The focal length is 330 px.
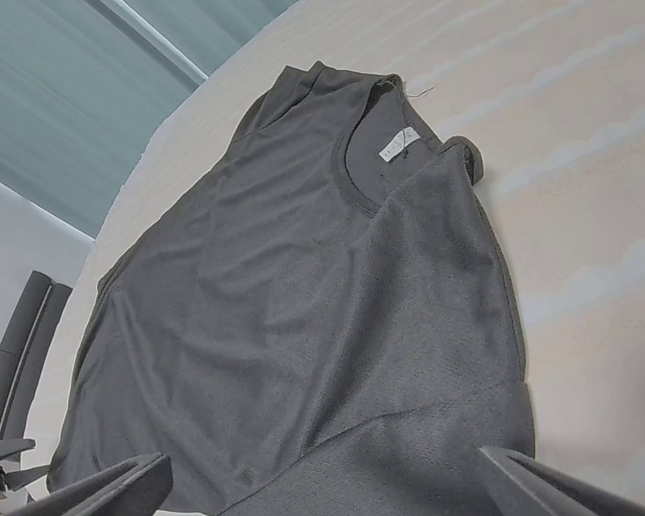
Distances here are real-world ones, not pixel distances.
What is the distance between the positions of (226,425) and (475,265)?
0.582 feet

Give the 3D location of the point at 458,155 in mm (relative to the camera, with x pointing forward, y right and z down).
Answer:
(162, 69, -53)

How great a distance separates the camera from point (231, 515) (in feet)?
0.508

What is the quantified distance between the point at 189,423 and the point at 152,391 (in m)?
0.078

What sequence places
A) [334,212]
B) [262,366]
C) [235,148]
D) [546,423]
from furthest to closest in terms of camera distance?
[235,148], [334,212], [262,366], [546,423]

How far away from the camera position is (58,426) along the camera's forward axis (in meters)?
0.425

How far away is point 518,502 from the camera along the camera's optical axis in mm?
63

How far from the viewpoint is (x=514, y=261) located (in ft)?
0.484

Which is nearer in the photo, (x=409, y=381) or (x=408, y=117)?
(x=409, y=381)

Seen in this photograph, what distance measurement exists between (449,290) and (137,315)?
37.6 centimetres

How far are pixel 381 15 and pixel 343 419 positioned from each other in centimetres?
53.8

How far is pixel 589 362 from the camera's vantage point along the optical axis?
4.15 inches

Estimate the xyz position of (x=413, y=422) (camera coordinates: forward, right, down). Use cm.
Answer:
(13.0, 4.0, 7.0)

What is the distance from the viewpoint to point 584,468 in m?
0.089

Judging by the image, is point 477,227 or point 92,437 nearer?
point 477,227

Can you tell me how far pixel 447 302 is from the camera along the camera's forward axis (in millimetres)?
152

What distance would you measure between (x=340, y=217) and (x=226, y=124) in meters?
0.471

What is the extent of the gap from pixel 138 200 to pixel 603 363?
0.929m

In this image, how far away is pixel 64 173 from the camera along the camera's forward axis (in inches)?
72.84

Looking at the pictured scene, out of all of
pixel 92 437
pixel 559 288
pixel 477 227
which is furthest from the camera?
pixel 92 437

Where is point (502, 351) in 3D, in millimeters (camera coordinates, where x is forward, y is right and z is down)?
(126, 76, 38)

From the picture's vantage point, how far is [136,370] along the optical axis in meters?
0.313
